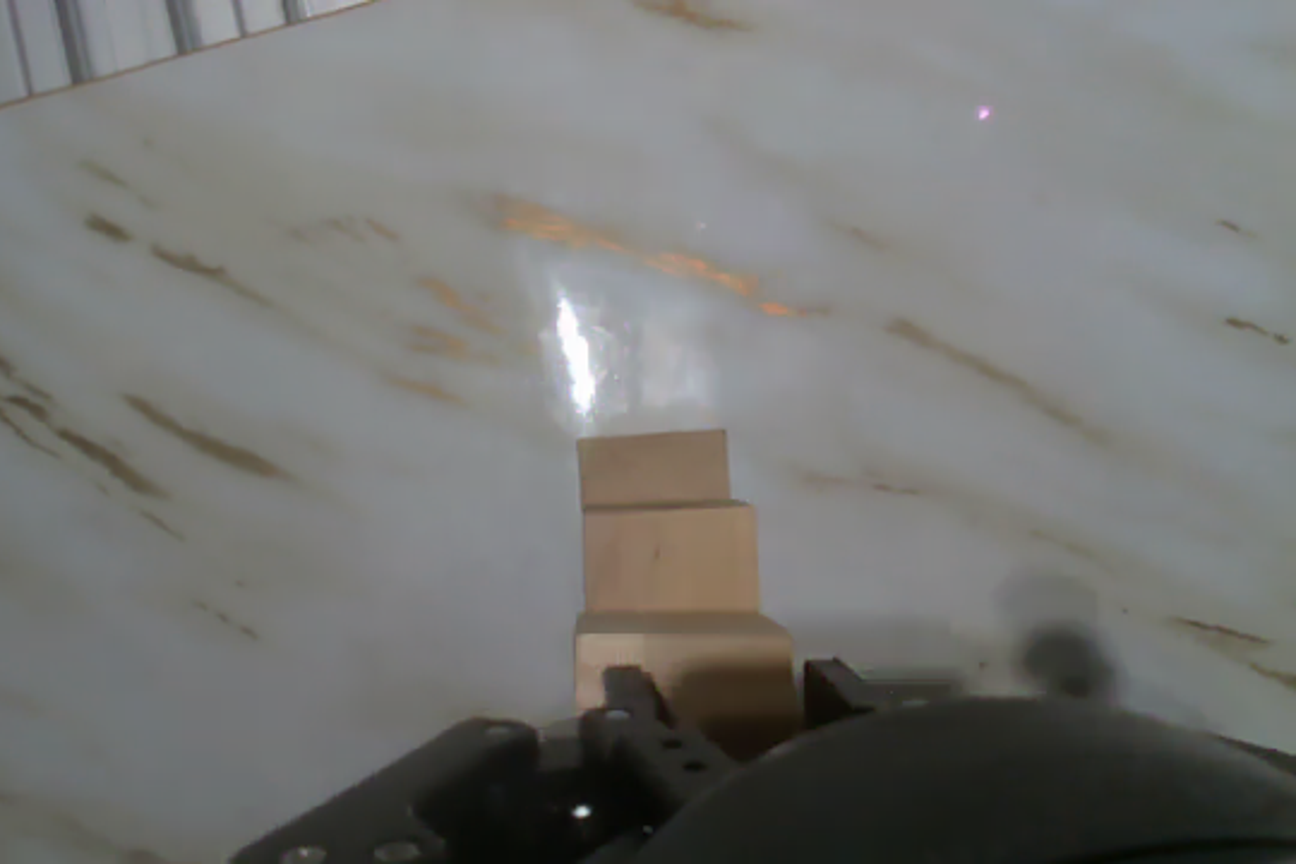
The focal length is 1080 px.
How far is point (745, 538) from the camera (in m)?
0.298
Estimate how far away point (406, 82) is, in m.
0.413
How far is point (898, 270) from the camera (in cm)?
39.2
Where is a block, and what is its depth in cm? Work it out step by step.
Pixel: (642, 469)
Edge pixels: (581, 473), (725, 464)
Span in pixels = √((725 - 581)² + (473 - 464)²) = 144 px
True span ≈ 4.6 cm
Depth = focal length × true span / span in pixels = 1080 × 4.6 / 144 = 34.5 cm
